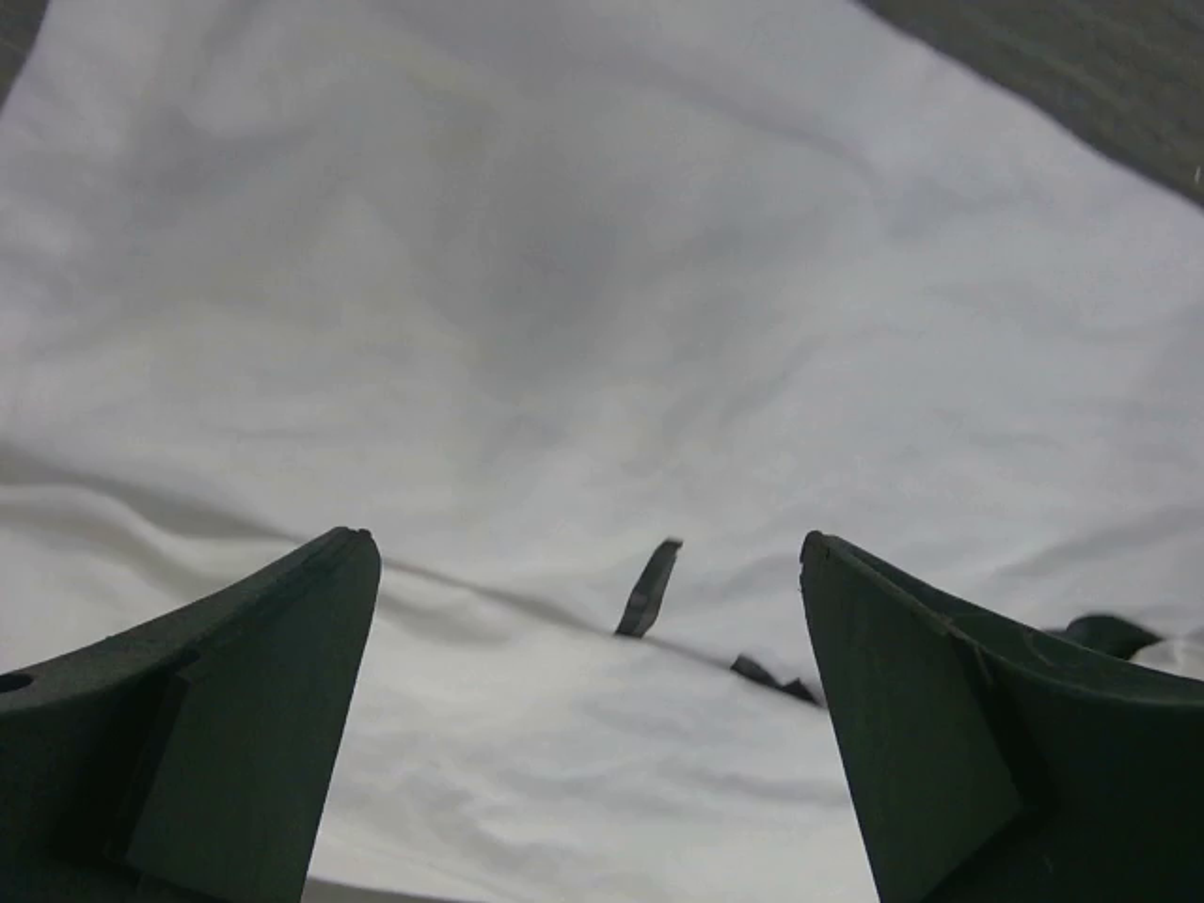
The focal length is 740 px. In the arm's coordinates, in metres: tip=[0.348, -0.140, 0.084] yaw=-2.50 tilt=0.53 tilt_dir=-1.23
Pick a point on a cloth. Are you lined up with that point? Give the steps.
Cloth: at (529, 290)
Where the gripper would land: (548, 434)
Gap right in the image ≈ -0.004 m
Gap up in the image ≈ 0.041 m
Image right, in the arm's axes = (cos(yaw), sin(yaw)) = (cos(-2.50), sin(-2.50)) = (-0.801, -0.598)
Image up, in the arm's axes = (-sin(yaw), cos(yaw)) = (0.598, -0.801)
Move = gap right * image right + gap up * image up = -0.004 * (-0.801, -0.598) + 0.041 * (0.598, -0.801) = (0.028, -0.030) m
Goal = tip + move = (0.348, -0.140) + (0.028, -0.030) = (0.376, -0.170) m
Length of the move = sqrt(0.028^2 + (-0.030)^2) = 0.041 m
Lined up (within 0.02 m)? 0.041 >= 0.02, so no
